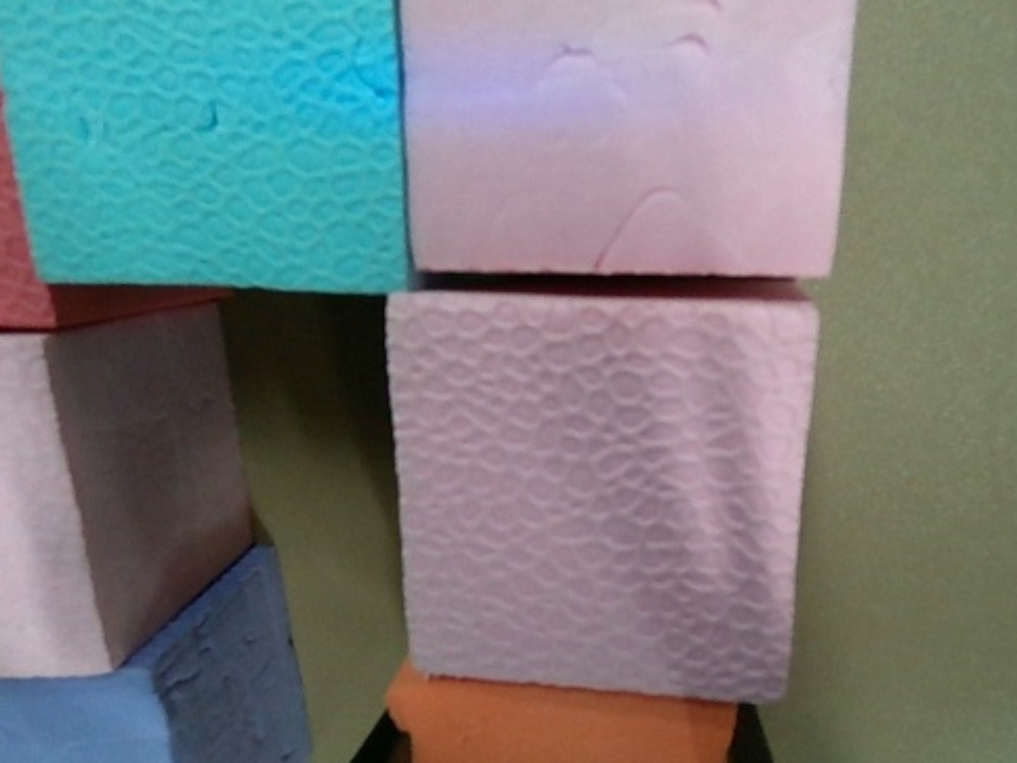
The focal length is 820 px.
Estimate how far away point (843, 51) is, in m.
0.100
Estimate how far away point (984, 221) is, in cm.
15.6
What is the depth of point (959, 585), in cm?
17.7
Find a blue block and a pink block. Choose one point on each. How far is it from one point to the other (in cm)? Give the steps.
Blue block: at (202, 87), depth ≈ 11.0 cm
Pink block: at (604, 442), depth ≈ 11.4 cm
Offset in the image plane ≈ 7.3 cm
Depth offset = 11.4 − 11.0 = 0.4 cm
Total distance = √(offset in the image plane² + depth offset²) = √(7.3² + 0.4²) = 7.3 cm
